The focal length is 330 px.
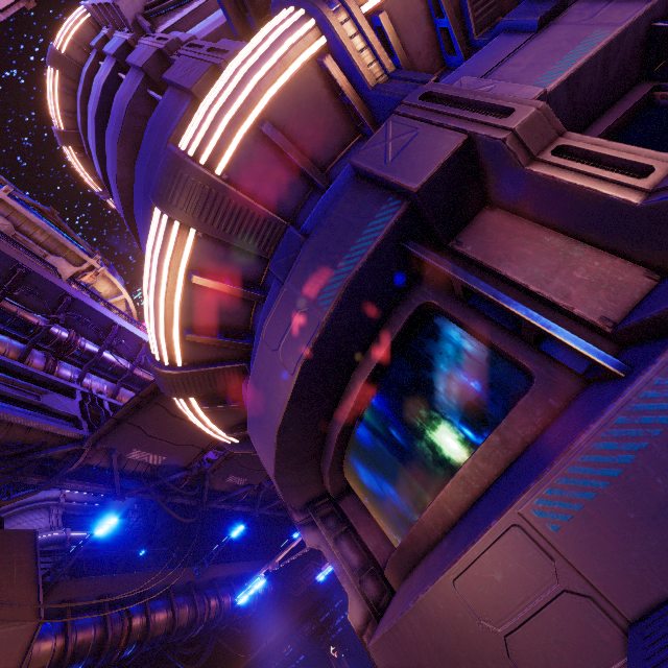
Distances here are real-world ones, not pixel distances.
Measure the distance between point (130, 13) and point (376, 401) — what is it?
33.9ft

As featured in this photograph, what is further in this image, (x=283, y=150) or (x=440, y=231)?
(x=283, y=150)

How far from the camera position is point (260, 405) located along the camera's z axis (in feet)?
11.2

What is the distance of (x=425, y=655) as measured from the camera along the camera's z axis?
2.08 m

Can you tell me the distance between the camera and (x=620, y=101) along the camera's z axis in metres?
3.06

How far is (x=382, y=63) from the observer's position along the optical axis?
3.00 m

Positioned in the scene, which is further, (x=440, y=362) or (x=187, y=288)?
(x=187, y=288)

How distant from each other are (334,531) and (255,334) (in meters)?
2.81

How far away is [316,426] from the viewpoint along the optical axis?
3.40m

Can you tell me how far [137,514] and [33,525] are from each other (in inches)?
315

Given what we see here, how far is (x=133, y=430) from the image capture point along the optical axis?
948 centimetres

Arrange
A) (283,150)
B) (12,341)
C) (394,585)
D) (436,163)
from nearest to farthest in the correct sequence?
(436,163) → (283,150) → (394,585) → (12,341)

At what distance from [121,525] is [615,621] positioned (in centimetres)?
4333

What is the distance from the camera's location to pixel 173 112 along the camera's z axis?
547 cm

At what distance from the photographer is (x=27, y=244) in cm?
1458

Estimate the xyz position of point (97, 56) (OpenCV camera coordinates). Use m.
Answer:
(-7.41, -8.69, 10.47)

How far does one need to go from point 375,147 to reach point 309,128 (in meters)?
1.01

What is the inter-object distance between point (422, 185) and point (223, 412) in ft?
13.9

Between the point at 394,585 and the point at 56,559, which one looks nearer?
the point at 394,585

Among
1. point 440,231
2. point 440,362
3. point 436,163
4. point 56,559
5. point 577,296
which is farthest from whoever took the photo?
point 56,559

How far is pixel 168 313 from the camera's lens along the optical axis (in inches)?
147

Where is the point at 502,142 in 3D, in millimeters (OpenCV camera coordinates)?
(1065, -1210, 2109)

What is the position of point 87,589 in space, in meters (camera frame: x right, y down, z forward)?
(-9.22, 9.53, 12.47)
